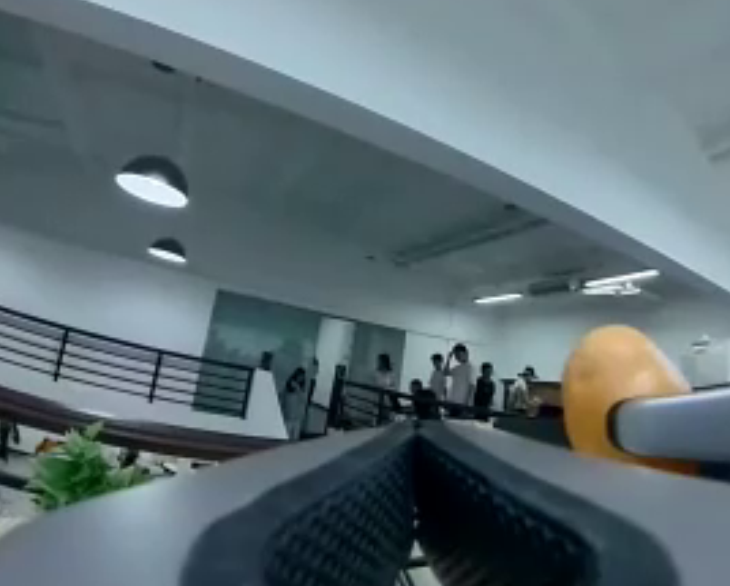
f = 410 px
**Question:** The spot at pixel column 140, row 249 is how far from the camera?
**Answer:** 216.3 in.

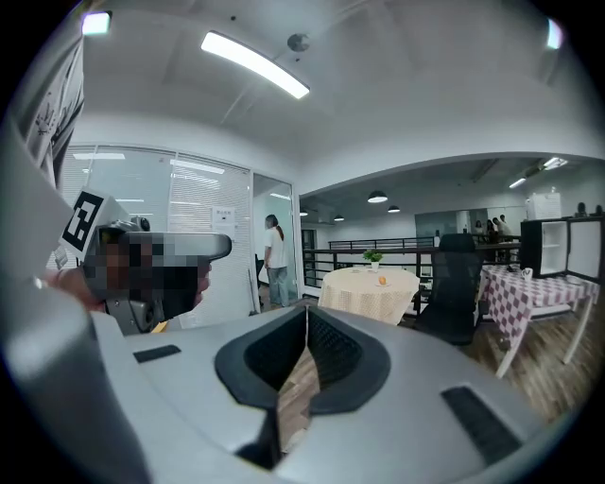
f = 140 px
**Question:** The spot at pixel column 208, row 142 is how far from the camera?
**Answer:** 66.1 in.

